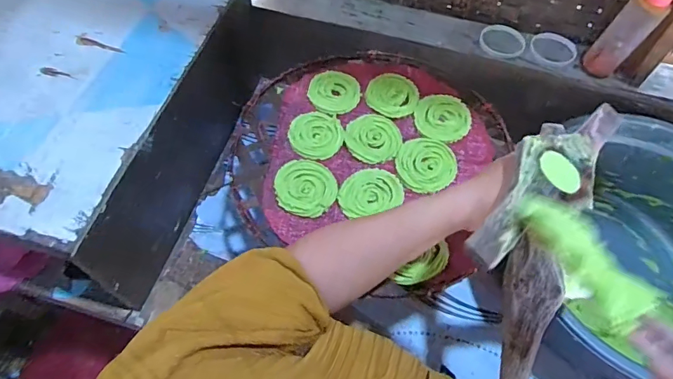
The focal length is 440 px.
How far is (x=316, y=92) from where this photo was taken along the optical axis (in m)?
0.65

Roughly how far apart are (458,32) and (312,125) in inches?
18.21

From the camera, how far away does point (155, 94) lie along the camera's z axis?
599mm

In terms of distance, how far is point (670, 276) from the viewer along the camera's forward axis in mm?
761

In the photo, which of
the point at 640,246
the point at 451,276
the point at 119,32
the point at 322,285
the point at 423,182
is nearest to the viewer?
the point at 322,285

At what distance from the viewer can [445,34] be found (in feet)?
2.96

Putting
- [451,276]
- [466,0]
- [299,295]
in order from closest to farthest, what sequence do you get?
[299,295]
[451,276]
[466,0]

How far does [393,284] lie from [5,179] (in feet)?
1.57

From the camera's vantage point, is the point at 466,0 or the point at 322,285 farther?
the point at 466,0

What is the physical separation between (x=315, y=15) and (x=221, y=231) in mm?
454

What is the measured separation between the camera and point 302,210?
0.55m

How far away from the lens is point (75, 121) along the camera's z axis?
0.58 m

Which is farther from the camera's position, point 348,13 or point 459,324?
point 348,13

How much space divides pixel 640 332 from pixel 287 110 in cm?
48.0

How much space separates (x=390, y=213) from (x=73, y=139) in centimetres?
41.5

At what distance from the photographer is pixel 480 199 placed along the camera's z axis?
40.4 cm

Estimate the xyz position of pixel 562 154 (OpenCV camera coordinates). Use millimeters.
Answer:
(202, -32, 393)

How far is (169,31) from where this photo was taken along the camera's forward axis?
2.207 ft

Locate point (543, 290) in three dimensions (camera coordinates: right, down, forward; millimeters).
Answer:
(194, 95, 414)

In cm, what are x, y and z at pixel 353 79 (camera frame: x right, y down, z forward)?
(2.6, -16.6, 66.8)

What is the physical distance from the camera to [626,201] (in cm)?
81.0

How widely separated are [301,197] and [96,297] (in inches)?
15.59

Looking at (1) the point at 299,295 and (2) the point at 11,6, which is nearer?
(1) the point at 299,295
